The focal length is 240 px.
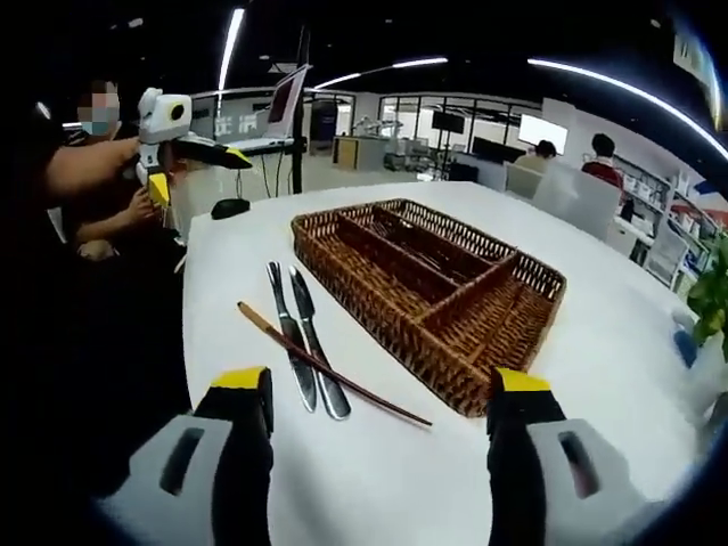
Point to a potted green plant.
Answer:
[711,295]

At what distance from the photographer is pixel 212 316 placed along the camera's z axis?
0.777ft

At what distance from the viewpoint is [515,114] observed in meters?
3.68

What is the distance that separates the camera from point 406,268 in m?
0.29

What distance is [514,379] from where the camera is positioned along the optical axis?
8.7 centimetres

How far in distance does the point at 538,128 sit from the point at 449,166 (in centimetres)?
248.2

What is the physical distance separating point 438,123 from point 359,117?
2.64 metres

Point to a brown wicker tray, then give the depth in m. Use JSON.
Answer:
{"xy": [375, 318], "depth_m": 0.223}

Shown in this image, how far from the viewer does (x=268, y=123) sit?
73.5cm

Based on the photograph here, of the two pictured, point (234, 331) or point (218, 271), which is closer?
point (234, 331)

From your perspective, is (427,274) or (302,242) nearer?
(427,274)

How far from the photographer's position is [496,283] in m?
0.29

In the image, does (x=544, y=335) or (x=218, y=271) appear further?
(x=218, y=271)

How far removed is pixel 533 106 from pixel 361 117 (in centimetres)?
423.7

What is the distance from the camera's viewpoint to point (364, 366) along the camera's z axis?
206 millimetres

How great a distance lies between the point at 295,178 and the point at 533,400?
912 mm

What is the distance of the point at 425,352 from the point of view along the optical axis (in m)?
0.18

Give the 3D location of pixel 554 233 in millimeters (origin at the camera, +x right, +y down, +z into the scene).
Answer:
(598, -121, 577)

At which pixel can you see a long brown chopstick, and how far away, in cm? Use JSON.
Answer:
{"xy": [332, 372], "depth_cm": 19.2}

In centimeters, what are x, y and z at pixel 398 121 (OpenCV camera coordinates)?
(78.6, -364.7, 493.1)
